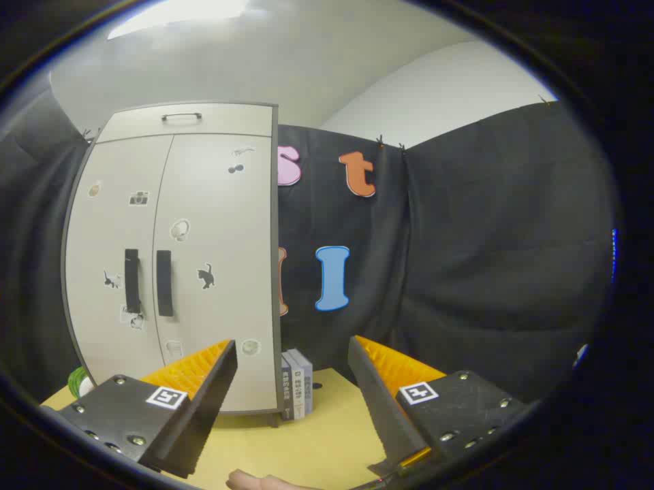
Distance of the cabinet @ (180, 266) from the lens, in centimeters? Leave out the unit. 36.5
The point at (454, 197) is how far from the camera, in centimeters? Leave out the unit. 87.8
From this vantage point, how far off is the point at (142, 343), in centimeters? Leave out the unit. 29.2
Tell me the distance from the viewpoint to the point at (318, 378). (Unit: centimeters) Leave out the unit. 80.7
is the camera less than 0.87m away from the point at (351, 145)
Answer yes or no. no
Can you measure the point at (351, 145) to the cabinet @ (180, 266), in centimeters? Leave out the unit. 115.0
